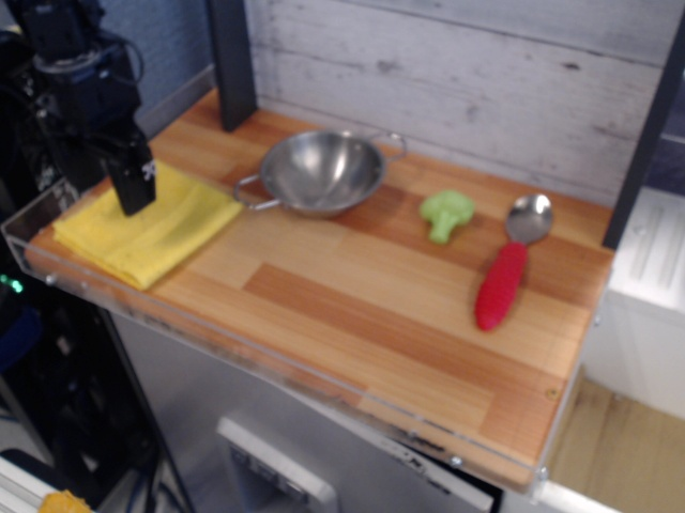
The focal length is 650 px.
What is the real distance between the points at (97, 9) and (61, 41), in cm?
3.6
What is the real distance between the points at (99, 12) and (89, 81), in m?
0.045
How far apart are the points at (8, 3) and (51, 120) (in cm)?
9.9
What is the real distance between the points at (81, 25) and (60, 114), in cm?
7.1
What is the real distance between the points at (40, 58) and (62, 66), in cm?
2.2
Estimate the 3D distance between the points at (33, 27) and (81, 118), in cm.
6.1
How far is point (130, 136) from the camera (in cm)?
41.7
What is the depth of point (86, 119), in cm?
42.2
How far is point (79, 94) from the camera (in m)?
0.410
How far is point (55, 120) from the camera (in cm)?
45.8
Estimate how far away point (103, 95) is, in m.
0.425
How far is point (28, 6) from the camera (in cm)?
37.6
